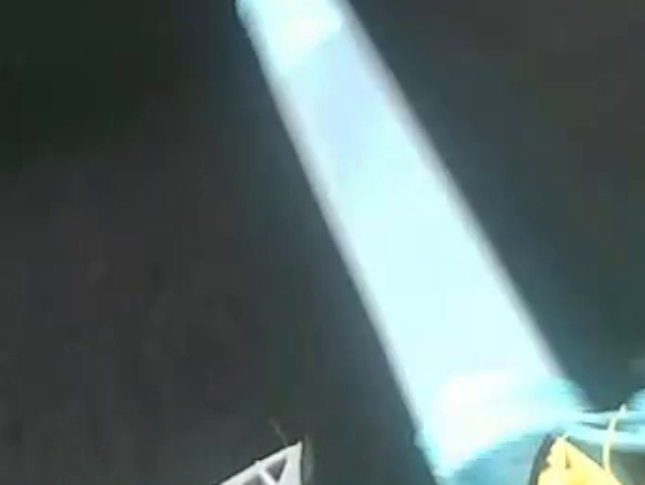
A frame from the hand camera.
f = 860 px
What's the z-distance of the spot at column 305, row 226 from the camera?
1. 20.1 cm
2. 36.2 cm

2

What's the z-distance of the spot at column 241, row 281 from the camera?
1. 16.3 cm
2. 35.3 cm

2

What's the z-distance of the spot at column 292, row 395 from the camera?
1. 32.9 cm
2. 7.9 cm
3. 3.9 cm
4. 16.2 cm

1

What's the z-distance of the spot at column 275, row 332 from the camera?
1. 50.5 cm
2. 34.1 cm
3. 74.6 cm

2

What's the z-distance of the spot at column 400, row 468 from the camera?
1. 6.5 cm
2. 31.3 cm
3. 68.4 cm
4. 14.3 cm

2

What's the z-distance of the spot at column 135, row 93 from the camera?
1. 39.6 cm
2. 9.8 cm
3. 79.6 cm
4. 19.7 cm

1

